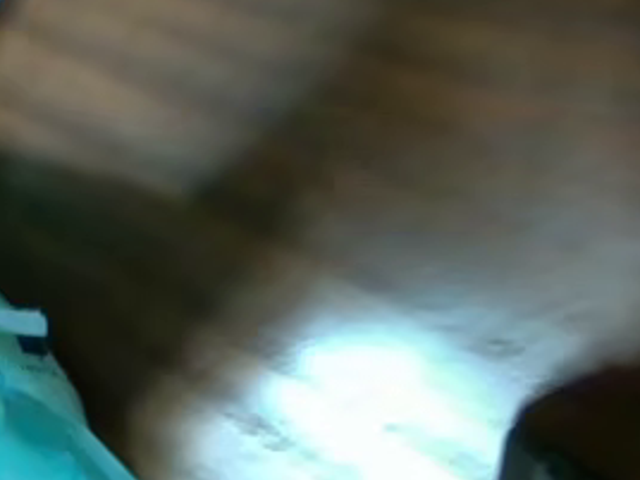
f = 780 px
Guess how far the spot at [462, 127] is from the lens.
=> Roughly 9.0 cm from the viewpoint.
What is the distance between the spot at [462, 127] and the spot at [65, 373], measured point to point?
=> It comes to 7.8 cm.
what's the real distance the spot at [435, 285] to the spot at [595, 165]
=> About 2.2 cm.
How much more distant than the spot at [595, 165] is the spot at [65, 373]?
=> It's 4.1 cm deeper.
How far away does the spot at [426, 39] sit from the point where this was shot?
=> The camera is 8.8 cm from the spot at [426, 39].
